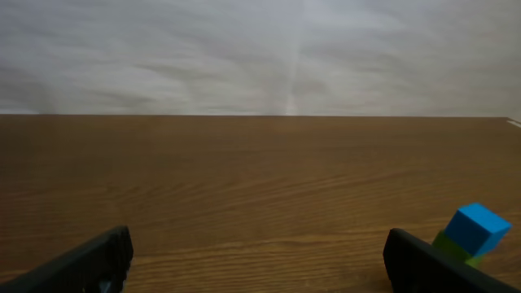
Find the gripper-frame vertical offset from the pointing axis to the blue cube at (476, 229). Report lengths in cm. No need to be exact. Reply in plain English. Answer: The gripper's vertical error to the blue cube at (476, 229), expressed in its own frame, is 8 centimetres down.
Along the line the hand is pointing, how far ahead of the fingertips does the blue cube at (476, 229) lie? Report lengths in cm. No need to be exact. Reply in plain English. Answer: The gripper's remaining advance to be level with the blue cube at (476, 229) is 10 centimetres.
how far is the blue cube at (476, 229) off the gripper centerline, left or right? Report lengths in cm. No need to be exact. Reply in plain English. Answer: The side offset from the fingertips to the blue cube at (476, 229) works out to 18 centimetres right.
